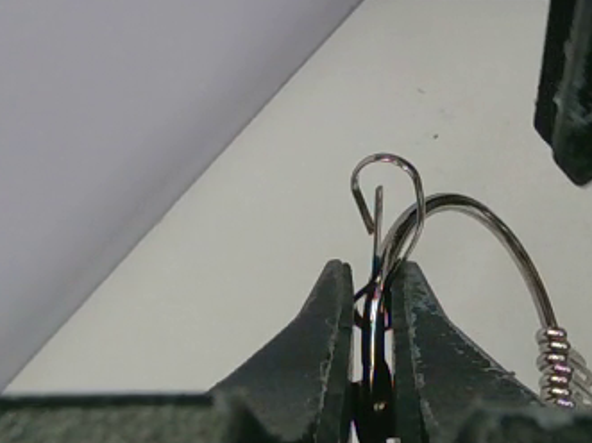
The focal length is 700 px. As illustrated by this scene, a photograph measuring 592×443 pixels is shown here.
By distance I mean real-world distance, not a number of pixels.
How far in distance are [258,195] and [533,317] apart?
13.29 inches

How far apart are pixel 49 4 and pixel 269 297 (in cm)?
35.0

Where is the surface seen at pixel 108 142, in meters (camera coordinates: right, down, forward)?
(-0.194, -0.084, 0.759)

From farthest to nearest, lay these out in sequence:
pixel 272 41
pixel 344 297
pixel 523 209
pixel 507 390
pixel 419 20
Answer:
pixel 272 41, pixel 419 20, pixel 523 209, pixel 344 297, pixel 507 390

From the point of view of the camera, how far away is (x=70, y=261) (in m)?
0.762

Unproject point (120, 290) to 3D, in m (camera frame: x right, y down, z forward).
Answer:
(-0.173, 0.068, 0.733)

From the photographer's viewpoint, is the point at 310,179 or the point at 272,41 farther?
the point at 272,41

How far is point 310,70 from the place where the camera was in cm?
85.5

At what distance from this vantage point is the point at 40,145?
71.2 cm

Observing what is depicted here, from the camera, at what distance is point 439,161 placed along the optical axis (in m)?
0.630

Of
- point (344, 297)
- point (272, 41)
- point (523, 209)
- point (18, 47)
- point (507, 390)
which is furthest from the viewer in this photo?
point (272, 41)

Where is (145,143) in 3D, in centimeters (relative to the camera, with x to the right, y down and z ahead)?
(-16.2, -8.6, 78.8)

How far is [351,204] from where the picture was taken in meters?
0.648

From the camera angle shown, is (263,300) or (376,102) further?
(376,102)

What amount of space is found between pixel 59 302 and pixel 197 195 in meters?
0.178

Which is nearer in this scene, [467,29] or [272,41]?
[467,29]

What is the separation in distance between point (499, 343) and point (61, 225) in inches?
18.55

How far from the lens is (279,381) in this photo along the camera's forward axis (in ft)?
0.283

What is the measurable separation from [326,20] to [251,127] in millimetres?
203

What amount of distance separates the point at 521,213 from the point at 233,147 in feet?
1.250

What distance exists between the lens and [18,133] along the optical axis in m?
0.696

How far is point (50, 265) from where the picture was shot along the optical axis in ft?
2.460

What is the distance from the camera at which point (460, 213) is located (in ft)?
1.849
